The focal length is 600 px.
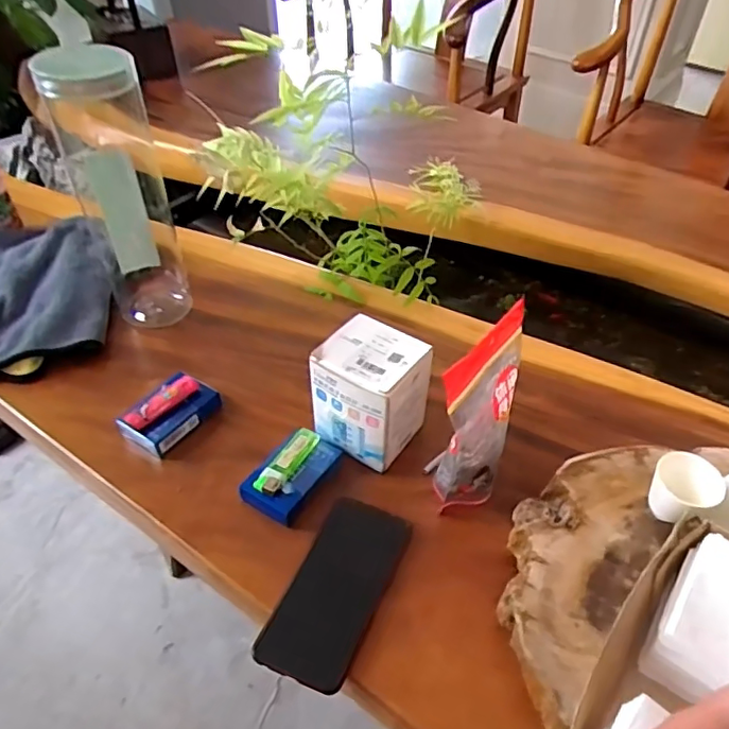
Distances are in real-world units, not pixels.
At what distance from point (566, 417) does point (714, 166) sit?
1.312 metres

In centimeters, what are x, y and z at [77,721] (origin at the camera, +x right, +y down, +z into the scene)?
(-52.3, 65.5, 106.7)

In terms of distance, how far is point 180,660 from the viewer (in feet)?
3.745

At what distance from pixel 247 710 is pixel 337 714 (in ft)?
0.576

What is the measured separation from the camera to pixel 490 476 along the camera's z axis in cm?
54.3

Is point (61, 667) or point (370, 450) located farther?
point (61, 667)

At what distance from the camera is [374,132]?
1.014m

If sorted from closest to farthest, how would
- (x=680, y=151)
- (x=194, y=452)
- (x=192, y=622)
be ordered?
(x=194, y=452), (x=192, y=622), (x=680, y=151)

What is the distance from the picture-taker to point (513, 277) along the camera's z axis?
1.050 metres

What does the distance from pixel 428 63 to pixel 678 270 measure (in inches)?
62.22

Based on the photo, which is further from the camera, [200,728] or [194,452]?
[200,728]

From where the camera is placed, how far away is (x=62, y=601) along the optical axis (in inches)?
49.33

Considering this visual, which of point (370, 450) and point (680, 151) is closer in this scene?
point (370, 450)

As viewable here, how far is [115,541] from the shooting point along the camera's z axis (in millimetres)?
1432

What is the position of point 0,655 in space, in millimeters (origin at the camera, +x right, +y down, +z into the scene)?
(-707, 570, 1157)

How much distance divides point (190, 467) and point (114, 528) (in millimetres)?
991

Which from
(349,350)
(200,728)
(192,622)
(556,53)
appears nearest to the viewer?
(349,350)

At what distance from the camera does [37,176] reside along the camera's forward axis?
105.3 centimetres

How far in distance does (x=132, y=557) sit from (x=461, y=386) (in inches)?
45.25

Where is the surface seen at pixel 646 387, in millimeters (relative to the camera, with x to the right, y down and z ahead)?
(332, 29, 682)

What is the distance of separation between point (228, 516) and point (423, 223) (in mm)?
574

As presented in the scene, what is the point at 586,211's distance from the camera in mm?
1015

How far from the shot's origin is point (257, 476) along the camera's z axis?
55.1 centimetres
